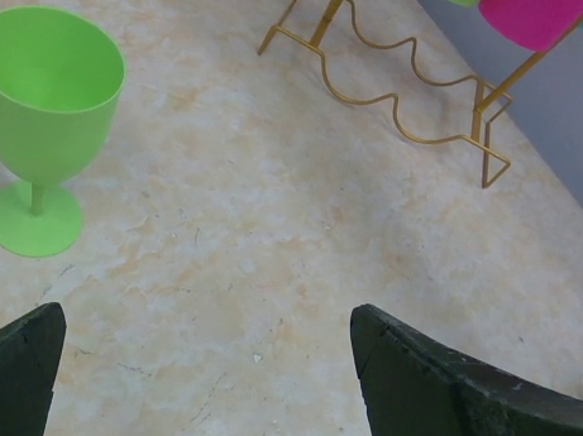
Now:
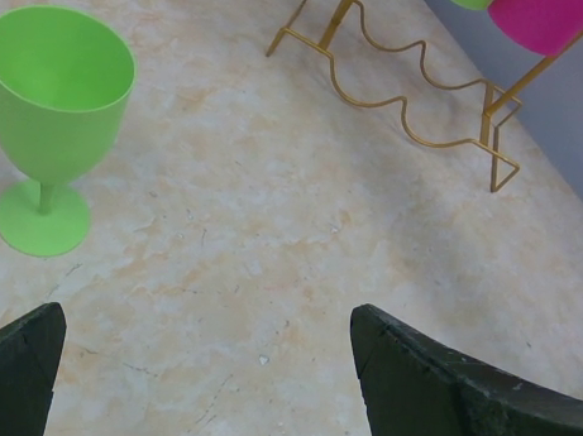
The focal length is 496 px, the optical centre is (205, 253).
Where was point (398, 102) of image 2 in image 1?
[390, 99]
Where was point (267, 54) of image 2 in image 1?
[258, 53]
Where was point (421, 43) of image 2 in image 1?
[412, 40]
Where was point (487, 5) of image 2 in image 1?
[477, 1]
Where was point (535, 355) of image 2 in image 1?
[527, 349]
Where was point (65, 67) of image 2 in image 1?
[55, 67]
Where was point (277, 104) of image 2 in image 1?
[269, 102]
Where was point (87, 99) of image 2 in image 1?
[78, 99]
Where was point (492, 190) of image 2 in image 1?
[484, 185]
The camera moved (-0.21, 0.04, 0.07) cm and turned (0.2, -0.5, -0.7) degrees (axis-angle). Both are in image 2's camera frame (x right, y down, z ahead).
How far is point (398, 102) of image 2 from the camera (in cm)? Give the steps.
Match in image 1: (390, 99)
Lens distortion: small
With the camera's turn undone = (390, 99) rotated by (-0.2, 0.5, 0.7) degrees = (397, 103)
Parallax in x = 397 − 398 = -1 px, too small to triangulate
Depth by eye ≈ 66.4 cm
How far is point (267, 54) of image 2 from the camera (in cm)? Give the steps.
Match in image 1: (258, 53)
Lens distortion: small
With the camera's turn undone = (258, 53) rotated by (-0.2, 0.5, 0.7) degrees = (265, 56)
Parallax in x = 265 − 267 = -2 px, too small to triangulate
Depth by eye ≈ 61.4 cm
